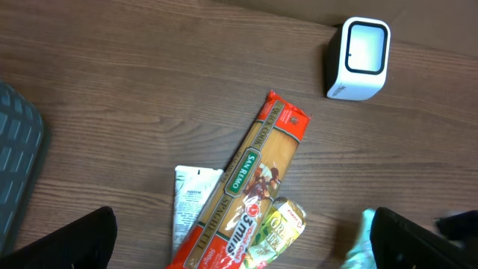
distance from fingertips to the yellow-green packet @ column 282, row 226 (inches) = 10.7
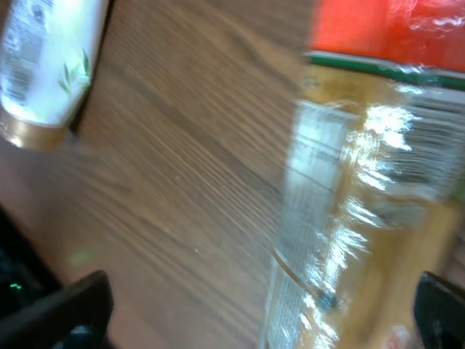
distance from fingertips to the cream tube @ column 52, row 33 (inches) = 9.7
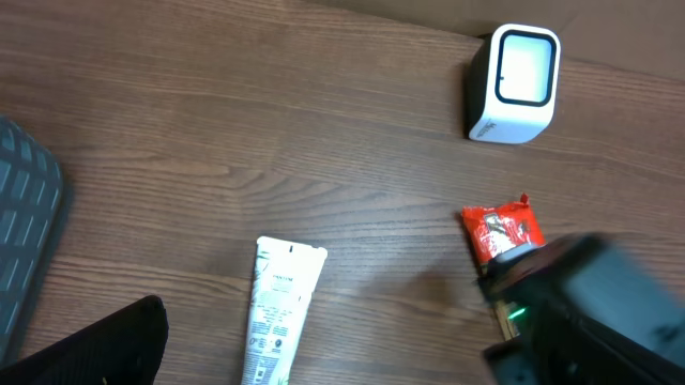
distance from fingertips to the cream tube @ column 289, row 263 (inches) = 11.1
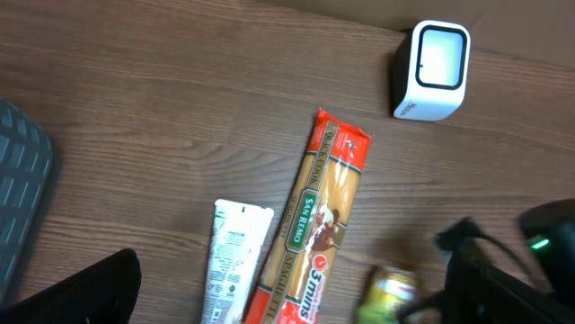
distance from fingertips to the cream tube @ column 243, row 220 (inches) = 11.2
